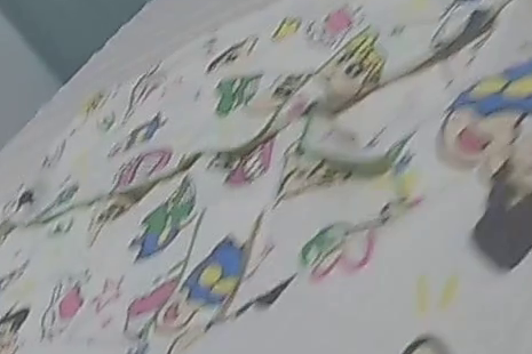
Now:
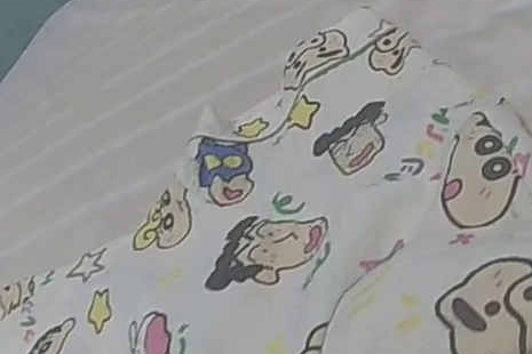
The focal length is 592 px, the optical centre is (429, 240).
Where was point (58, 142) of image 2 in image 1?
[218, 17]
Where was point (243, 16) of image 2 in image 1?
out of view
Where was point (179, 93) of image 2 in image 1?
out of view
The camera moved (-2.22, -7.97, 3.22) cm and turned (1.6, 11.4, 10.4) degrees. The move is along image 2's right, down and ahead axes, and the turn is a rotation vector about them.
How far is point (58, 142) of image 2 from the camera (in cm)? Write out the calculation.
Match in image 1: (218, 17)
Lens distortion: too large to triangulate
Depth by eye ≈ 54.3 cm
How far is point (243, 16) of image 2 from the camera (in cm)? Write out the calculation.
Match in image 1: out of view, so can't triangulate
Depth by eye ≈ 51.5 cm
